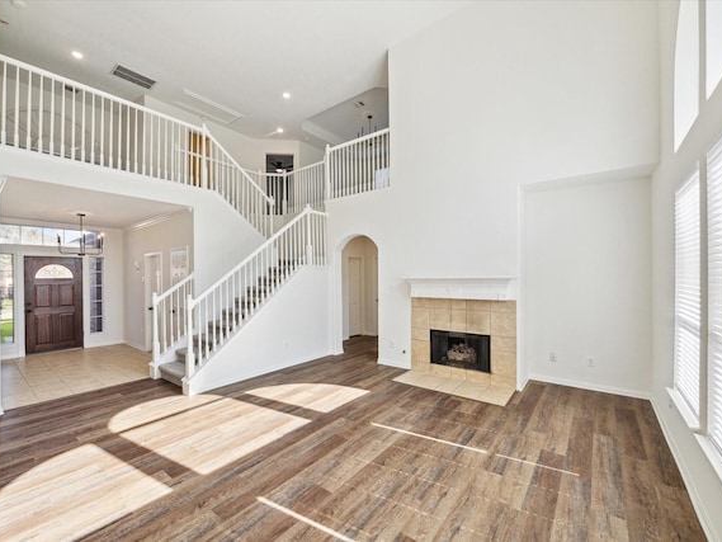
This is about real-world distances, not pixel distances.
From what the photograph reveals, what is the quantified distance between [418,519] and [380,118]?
8.34m

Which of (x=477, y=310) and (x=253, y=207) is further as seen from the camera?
(x=253, y=207)

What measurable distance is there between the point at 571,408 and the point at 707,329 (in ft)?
6.75

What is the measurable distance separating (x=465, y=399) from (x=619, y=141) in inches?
138

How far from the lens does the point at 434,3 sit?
481 cm

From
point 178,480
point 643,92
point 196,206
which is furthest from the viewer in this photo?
point 196,206

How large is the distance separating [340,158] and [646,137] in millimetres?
4816

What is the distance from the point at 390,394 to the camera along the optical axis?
419 centimetres

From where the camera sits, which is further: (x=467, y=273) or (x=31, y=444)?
(x=467, y=273)

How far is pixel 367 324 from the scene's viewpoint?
8623 millimetres

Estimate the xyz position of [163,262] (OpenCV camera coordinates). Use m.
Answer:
(-3.90, -0.18, 6.26)

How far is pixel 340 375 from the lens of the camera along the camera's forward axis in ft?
16.3

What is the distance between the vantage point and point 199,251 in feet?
18.4

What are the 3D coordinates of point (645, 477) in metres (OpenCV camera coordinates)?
(2.13, 1.55, 2.47)

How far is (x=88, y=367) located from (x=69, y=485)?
399 cm

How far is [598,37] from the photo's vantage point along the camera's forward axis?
387 centimetres

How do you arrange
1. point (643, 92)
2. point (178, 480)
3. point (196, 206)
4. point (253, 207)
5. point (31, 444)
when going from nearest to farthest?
point (178, 480) < point (31, 444) < point (643, 92) < point (196, 206) < point (253, 207)

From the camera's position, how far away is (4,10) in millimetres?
4438

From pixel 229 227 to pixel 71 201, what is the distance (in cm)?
229

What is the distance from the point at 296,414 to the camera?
139 inches

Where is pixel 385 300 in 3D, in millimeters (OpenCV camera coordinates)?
(420, 513, 5699)

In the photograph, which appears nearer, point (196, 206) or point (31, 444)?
point (31, 444)

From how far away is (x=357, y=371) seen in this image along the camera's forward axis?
5184 millimetres
